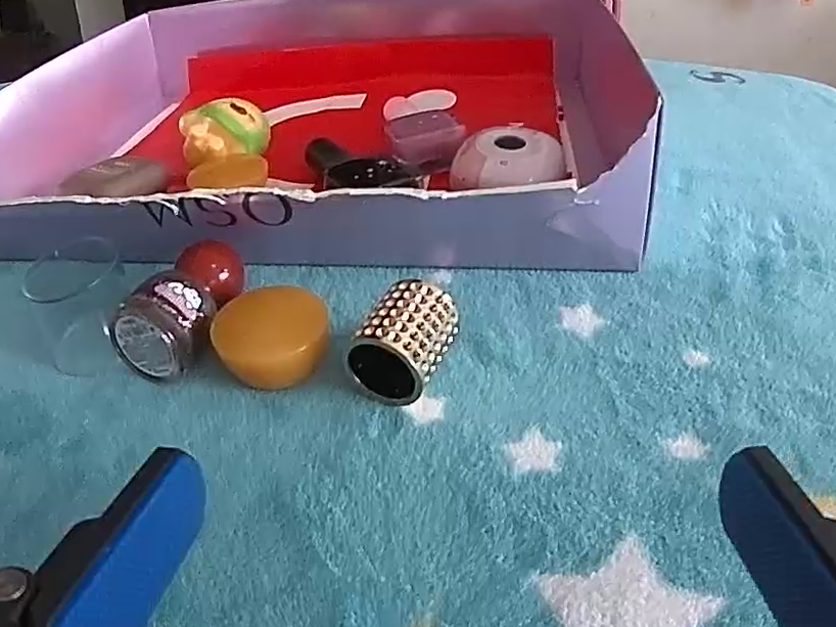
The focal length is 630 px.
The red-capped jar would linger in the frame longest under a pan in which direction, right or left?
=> left
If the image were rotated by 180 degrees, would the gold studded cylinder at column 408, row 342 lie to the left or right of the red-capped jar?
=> left
